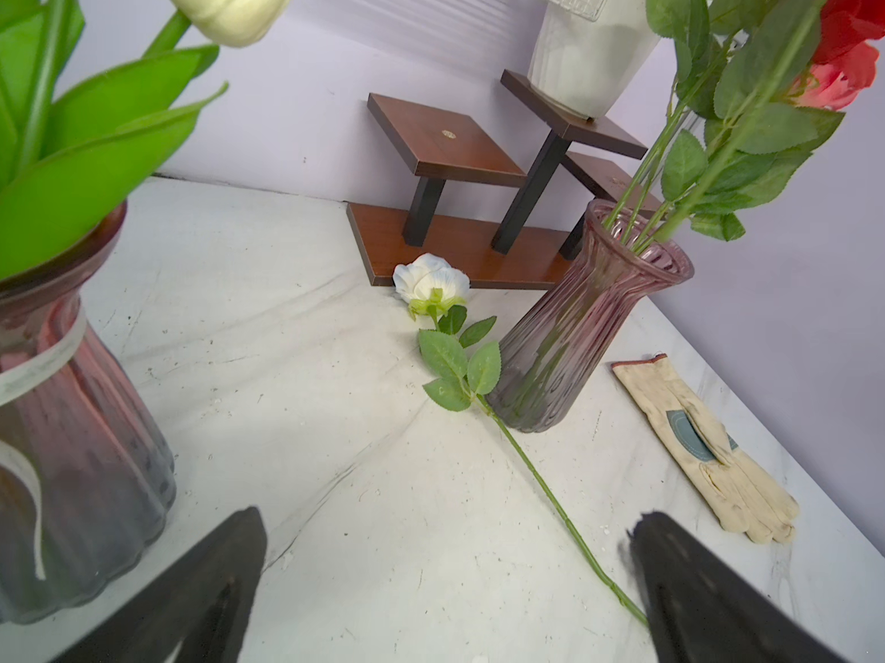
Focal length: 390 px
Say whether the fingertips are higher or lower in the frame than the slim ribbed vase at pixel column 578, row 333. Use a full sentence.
In the frame, the fingertips appear lower than the slim ribbed vase at pixel column 578, row 333.
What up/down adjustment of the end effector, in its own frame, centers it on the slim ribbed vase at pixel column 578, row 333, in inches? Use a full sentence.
The TCP, moving up or down in the tool frame to center on the slim ribbed vase at pixel column 578, row 333, needs to go 3.1 inches down.
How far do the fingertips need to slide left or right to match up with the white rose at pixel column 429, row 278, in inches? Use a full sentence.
With respect to the gripper tips, the lateral displacement of the white rose at pixel column 429, row 278 is 1.1 inches left.
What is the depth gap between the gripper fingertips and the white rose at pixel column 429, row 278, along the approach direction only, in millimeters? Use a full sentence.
The axial distance from the jaws to the white rose at pixel column 429, row 278 is 356 millimeters.
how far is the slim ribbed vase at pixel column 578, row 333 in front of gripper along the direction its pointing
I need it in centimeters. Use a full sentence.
Moving straight along its axis, the tool tip reaches the level of the slim ribbed vase at pixel column 578, row 333 after 23.4 centimeters.
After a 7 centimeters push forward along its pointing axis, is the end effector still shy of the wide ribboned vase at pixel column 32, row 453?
No
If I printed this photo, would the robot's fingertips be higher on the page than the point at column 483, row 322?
No.
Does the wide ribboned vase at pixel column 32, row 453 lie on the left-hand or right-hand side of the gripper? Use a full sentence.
To reach the wide ribboned vase at pixel column 32, row 453, the hand has to go left.
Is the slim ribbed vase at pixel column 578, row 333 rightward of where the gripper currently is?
Yes
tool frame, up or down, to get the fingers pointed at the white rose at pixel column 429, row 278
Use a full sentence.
In the tool frame, the vertical direction toward the white rose at pixel column 429, row 278 is down.
